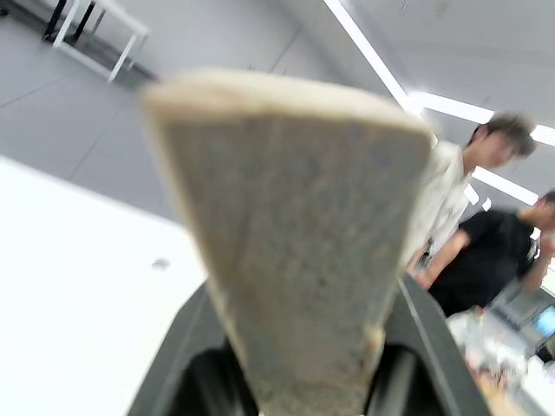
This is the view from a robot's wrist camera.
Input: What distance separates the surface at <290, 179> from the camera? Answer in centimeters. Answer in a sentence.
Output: From where the picture was taken, the surface at <290, 179> is about 4.1 cm away.
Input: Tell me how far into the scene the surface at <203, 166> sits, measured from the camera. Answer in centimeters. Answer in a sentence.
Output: The surface at <203, 166> sits 4.0 cm from the camera.
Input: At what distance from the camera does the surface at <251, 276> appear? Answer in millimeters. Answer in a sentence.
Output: From the lens, the surface at <251, 276> is about 49 mm away.
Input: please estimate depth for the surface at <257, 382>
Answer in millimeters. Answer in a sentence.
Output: The distance between the lens and the surface at <257, 382> is 63 mm.
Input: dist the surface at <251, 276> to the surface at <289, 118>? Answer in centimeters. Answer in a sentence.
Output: The surface at <289, 118> lies at a distance from the surface at <251, 276> of about 2.9 cm.
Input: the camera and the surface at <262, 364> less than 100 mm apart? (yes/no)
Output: Yes.
